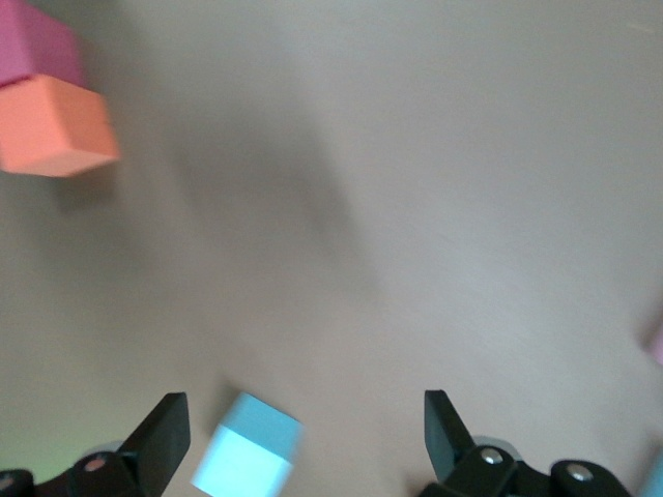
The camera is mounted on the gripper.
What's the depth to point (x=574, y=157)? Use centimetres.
32.0 centimeters
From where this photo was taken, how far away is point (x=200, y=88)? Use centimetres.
34.9 centimeters
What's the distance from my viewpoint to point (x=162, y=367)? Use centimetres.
37.9 centimeters
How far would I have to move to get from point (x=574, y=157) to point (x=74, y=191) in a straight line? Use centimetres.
44.2 centimeters
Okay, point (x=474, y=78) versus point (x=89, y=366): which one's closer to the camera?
Point (x=474, y=78)
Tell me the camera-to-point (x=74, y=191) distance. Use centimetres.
37.4 centimeters
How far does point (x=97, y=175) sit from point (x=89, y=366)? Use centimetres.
18.4 centimeters
